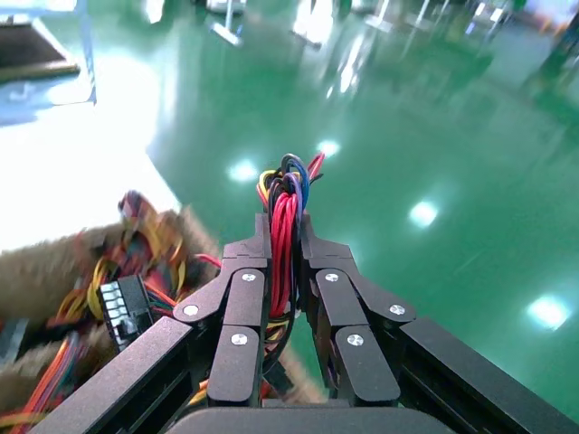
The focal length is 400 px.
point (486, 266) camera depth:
70 in.
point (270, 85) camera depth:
110 in.
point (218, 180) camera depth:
75 in.
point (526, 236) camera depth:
78 in.
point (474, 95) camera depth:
127 in.
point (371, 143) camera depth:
95 in.
